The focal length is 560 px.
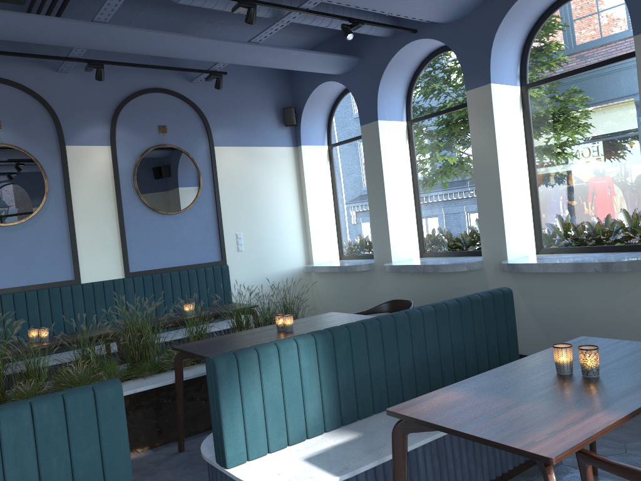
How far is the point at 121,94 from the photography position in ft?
21.3

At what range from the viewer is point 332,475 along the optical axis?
7.57 ft

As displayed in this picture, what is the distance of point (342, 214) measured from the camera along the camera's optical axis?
8.02 meters

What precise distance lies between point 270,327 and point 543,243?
2.94 metres

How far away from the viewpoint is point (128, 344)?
4.36 meters

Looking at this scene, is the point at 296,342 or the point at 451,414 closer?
the point at 451,414

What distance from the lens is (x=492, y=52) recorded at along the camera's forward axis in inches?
206

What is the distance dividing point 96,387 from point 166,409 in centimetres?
208

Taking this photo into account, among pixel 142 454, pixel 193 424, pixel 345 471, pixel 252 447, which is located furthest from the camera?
pixel 193 424

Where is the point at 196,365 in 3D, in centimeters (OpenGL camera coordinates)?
(-101, -102, -453)

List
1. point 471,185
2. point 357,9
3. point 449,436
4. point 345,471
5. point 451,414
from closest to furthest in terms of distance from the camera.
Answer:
1. point 451,414
2. point 345,471
3. point 449,436
4. point 357,9
5. point 471,185

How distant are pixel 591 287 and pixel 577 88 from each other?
184 cm

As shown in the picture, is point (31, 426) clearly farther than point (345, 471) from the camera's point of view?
No

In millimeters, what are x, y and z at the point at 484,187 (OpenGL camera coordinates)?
(1598, 516, -5418)

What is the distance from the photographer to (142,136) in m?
6.62

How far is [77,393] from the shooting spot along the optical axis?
6.98 feet

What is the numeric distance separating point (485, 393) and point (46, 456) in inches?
66.3

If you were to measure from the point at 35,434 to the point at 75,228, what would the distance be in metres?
4.51

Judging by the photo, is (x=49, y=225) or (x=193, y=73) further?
(x=193, y=73)

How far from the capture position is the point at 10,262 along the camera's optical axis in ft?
18.9

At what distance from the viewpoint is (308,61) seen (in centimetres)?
636

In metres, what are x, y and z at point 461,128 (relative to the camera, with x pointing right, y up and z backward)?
(1.57, 1.24, -6.18)

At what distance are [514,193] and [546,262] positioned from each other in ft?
3.20
